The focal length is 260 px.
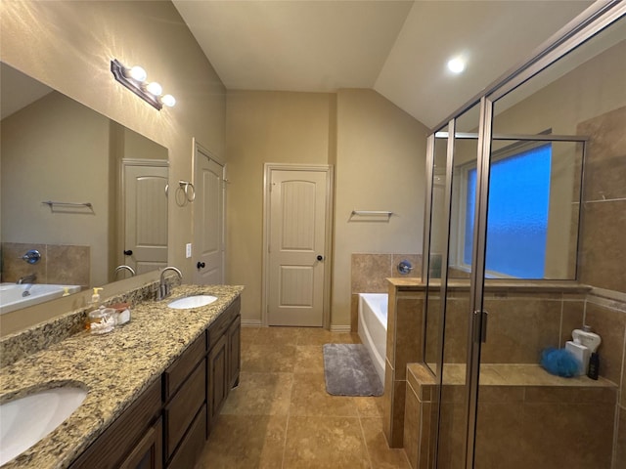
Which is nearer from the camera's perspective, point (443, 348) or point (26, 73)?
point (26, 73)

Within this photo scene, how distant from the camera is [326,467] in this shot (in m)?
1.49

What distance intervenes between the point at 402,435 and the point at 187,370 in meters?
1.37

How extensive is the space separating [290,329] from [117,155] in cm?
267

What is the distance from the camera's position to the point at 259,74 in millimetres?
2941

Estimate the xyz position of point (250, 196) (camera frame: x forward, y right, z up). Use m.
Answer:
(3.36, -0.82, 0.50)

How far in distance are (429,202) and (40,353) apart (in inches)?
81.0

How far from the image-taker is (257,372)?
238 cm

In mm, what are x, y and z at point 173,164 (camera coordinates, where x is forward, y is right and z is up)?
(2062, -1124, 564)

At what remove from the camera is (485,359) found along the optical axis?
1359mm

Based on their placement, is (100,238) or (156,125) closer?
(100,238)

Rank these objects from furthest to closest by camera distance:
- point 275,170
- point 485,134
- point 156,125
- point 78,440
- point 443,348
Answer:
point 275,170 → point 156,125 → point 443,348 → point 485,134 → point 78,440

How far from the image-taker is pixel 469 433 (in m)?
1.19

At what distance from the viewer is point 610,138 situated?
4.28 ft

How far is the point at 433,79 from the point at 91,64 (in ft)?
8.60

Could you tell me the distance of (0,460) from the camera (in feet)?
2.27

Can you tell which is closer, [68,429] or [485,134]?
[68,429]

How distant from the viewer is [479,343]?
1.20 metres

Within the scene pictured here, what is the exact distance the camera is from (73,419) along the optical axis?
67 centimetres

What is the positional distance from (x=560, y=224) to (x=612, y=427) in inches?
40.7

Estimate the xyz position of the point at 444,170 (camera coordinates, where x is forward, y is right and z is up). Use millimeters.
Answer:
(1515, 779, 380)

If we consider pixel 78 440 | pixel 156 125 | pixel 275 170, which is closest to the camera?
pixel 78 440

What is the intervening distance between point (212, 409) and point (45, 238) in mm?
1268
